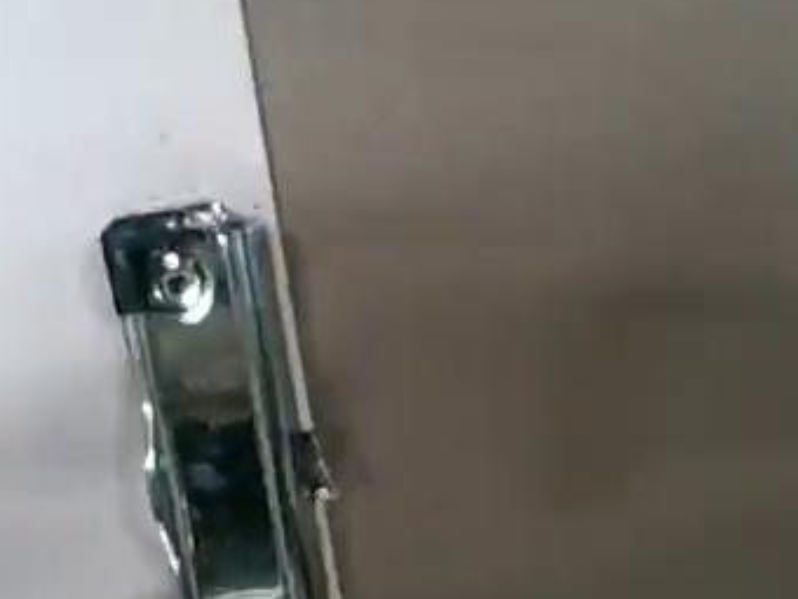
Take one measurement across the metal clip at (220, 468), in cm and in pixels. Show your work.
Physical size ≈ 3.0 cm
Opposite edges: (146, 484), (316, 448)
Size in the image = √((316 - 146)² + (484 - 448)²) = 174 px
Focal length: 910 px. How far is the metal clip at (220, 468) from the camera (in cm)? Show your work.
Depth = focal length × physical size / size in the image = 910 × 3.0 / 174 = 15.7 cm
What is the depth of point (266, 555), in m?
0.159
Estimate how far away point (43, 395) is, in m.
0.167
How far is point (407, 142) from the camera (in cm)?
15.6
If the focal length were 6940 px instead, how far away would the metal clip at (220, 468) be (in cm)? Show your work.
Depth = focal length × physical size / size in the image = 6940 × 3.0 / 174 = 119.7 cm
